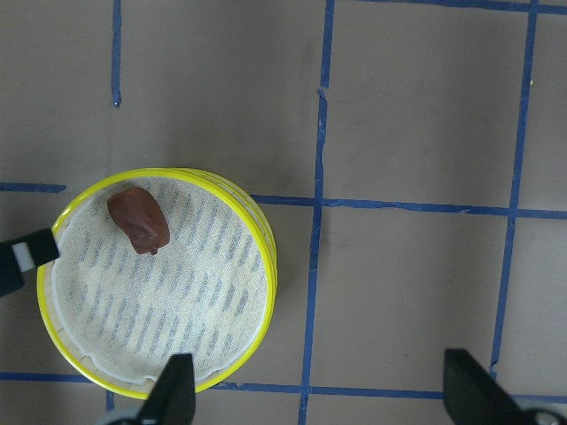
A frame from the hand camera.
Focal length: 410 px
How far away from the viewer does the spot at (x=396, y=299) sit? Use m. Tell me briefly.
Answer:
The spot at (x=396, y=299) is at a depth of 0.507 m.
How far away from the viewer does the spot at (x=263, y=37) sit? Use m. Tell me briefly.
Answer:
The spot at (x=263, y=37) is at a depth of 0.469 m.
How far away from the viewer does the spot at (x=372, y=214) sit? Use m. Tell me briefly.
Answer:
The spot at (x=372, y=214) is at a depth of 0.495 m.
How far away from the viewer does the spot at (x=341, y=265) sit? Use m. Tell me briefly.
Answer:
The spot at (x=341, y=265) is at a depth of 0.502 m.
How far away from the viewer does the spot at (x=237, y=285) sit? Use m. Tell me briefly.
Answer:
The spot at (x=237, y=285) is at a depth of 0.416 m.
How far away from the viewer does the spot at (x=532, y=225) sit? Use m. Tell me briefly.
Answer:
The spot at (x=532, y=225) is at a depth of 0.496 m.
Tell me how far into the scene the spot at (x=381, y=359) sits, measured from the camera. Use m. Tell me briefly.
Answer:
Measured from the camera, the spot at (x=381, y=359) is 0.516 m away.
